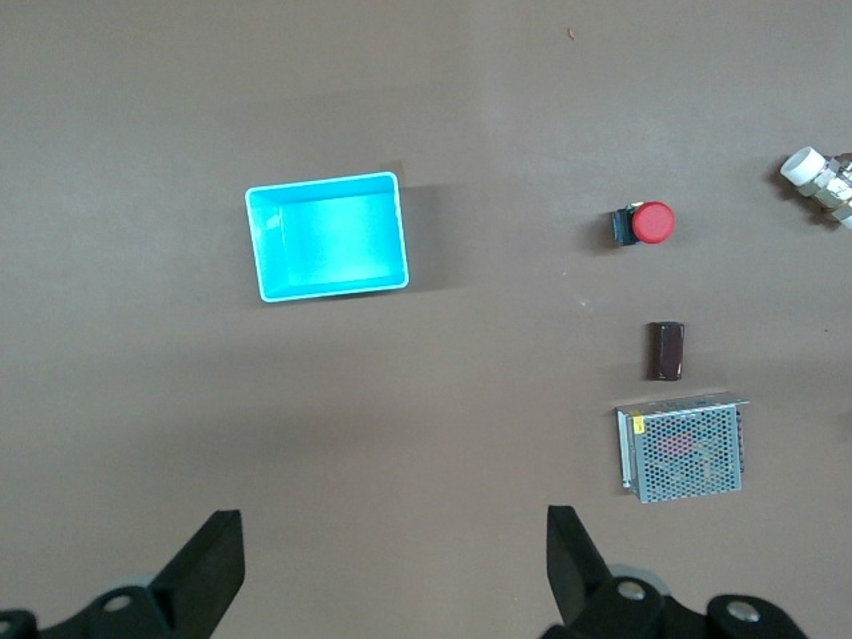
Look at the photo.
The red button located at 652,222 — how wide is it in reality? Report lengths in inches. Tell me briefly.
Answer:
The width of the red button located at 652,222 is 1.6 inches.
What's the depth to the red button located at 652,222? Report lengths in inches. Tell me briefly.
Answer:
The red button located at 652,222 appears at a camera distance of 18.7 inches.
